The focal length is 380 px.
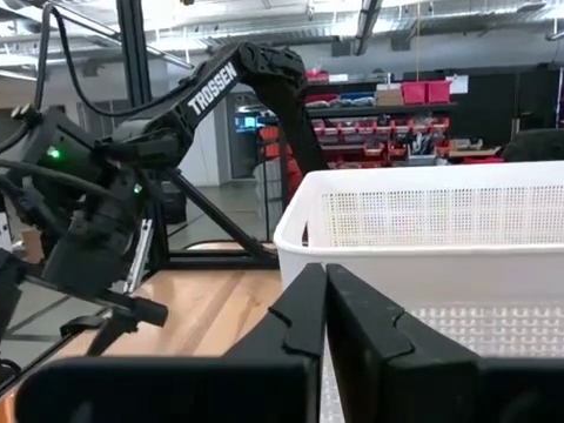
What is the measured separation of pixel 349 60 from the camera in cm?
432.5

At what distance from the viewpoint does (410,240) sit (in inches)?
16.55

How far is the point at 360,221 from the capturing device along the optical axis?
425mm

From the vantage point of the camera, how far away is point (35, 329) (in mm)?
2441

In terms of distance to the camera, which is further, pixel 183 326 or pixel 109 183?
pixel 183 326

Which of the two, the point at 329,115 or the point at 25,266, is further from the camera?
the point at 329,115

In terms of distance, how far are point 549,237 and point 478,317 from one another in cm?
32.4

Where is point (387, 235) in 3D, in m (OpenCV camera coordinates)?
(0.117, 0.027, 0.423)

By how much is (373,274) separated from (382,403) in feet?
0.301

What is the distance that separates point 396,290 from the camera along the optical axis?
14.9 cm

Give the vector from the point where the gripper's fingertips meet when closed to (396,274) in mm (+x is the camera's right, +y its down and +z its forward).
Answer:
(33, 5, 38)

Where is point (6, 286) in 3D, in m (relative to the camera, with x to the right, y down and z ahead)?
(-0.237, 0.064, 0.327)

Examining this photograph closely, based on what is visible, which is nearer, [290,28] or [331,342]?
[331,342]

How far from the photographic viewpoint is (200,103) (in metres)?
0.439

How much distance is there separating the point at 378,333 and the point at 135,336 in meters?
0.534

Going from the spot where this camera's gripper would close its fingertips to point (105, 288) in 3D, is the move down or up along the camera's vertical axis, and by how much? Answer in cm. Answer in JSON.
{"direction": "down", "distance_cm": 5.4}

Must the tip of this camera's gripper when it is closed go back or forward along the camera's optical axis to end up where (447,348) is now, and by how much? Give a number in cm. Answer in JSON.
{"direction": "back", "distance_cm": 5.0}

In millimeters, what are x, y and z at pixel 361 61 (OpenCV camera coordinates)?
(895, -1686, 4292)

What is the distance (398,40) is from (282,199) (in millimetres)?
2642

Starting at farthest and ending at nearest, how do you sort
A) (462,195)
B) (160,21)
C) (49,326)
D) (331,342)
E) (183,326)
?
(160,21) > (49,326) > (183,326) > (462,195) > (331,342)

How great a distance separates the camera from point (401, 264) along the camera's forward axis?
145 millimetres

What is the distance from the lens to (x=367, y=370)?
65mm

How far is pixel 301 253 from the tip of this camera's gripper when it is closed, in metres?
0.045

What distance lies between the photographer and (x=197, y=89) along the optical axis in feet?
1.435

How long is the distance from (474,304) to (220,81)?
0.403 metres

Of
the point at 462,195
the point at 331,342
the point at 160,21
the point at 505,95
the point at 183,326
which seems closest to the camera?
the point at 331,342

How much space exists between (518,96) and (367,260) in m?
3.941
